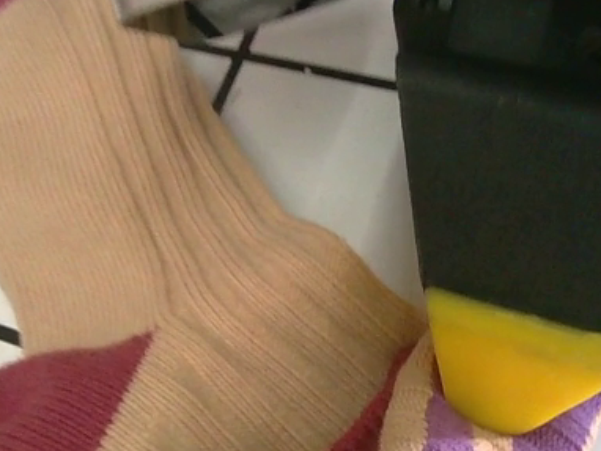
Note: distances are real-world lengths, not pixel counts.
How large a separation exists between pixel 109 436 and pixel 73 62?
0.372 ft

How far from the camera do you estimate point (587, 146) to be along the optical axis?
8.5 cm

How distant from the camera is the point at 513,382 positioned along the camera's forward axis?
104 mm

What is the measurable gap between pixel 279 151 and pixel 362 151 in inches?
0.91

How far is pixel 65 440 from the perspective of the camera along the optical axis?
5.58 inches

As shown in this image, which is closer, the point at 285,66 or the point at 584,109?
the point at 584,109

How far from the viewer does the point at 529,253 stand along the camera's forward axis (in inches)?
3.61

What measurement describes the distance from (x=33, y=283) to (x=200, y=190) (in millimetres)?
52

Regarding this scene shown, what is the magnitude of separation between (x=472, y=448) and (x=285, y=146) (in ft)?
0.319

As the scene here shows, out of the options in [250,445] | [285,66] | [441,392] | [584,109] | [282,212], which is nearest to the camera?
[584,109]

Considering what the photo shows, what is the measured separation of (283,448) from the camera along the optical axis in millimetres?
141

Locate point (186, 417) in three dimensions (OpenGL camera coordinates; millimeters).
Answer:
(-27, -46, -147)

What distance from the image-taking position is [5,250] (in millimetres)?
176

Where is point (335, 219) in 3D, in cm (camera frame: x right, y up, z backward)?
(0.9, 0.1, -16.5)

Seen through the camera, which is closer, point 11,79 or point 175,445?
point 175,445

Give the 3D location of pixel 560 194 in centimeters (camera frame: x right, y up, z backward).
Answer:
(3.7, 0.4, -8.8)

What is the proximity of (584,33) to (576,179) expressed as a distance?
0.068 ft

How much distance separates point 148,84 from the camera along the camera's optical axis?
188mm

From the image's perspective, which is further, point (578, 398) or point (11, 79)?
point (11, 79)

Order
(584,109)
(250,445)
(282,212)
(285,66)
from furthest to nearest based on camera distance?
(285,66), (282,212), (250,445), (584,109)

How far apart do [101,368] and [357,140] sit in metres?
0.090

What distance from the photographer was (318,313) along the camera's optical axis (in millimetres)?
155

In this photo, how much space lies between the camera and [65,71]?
194mm
